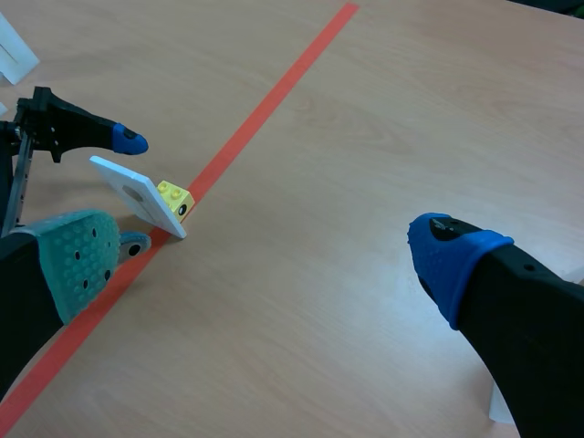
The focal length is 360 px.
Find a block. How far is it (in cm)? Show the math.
Location: (179, 200)
Endpoints: (165, 180), (187, 212)
Apparent size = sqrt((187 - 165)**2 + (212 - 180)**2) = 39 px
Physical size ~ 3.6 cm
Depth = focal length * physical size / apparent size = 360 * 3.6 / 39 = 33.2 cm
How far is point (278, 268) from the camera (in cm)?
31.7
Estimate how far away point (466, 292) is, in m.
0.088
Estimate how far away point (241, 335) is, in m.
0.292
